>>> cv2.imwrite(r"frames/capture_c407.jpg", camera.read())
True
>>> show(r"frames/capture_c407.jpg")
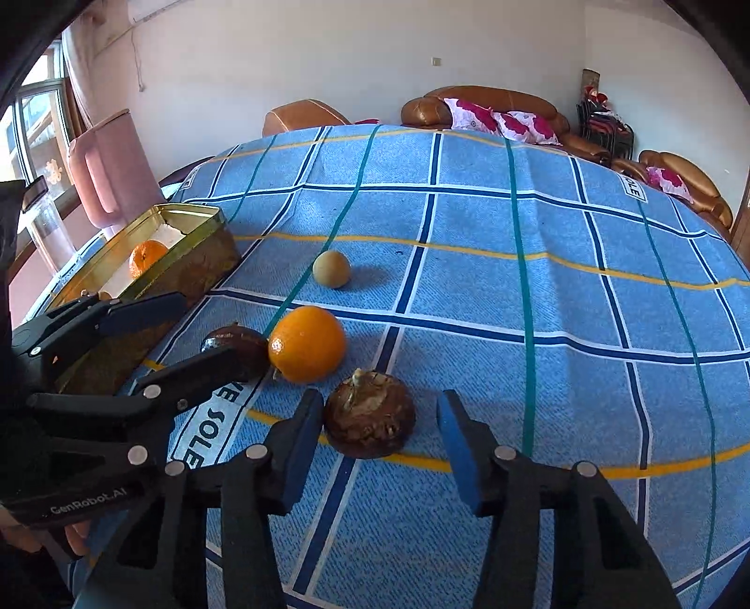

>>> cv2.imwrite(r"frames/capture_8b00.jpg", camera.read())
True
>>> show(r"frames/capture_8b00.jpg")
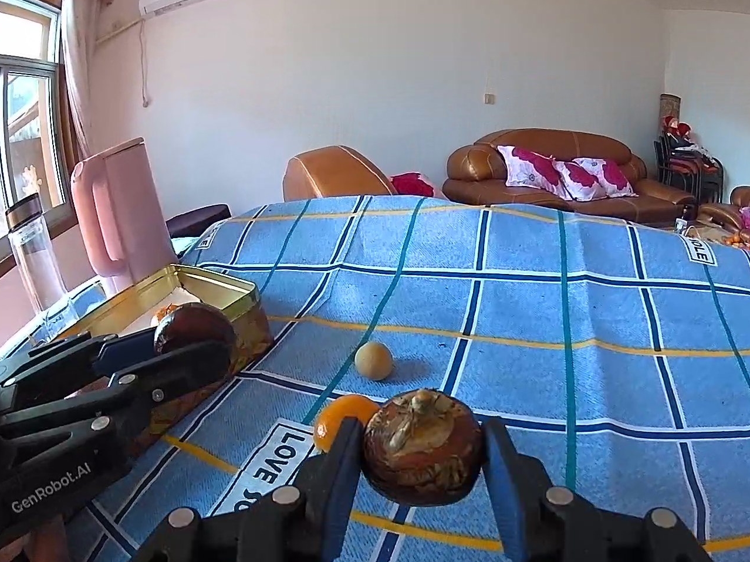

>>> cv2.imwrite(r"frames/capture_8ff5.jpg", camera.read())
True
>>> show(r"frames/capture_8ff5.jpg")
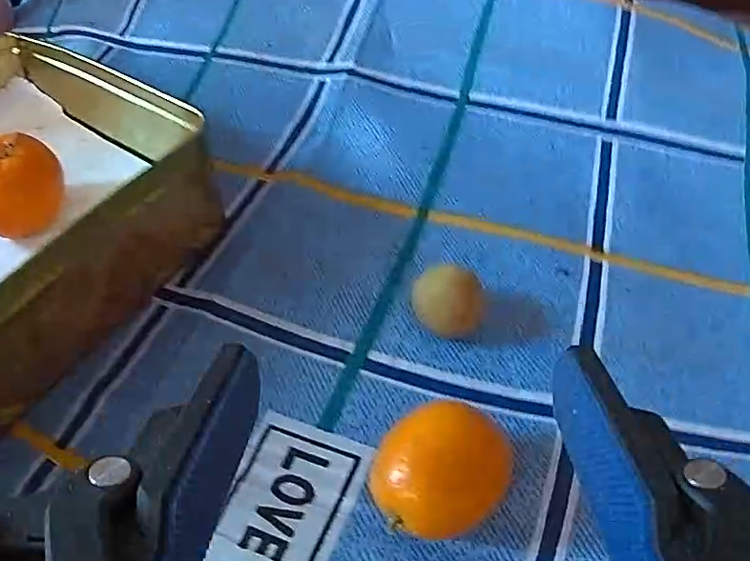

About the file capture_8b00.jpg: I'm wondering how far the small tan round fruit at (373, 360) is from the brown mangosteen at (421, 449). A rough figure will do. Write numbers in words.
fourteen centimetres
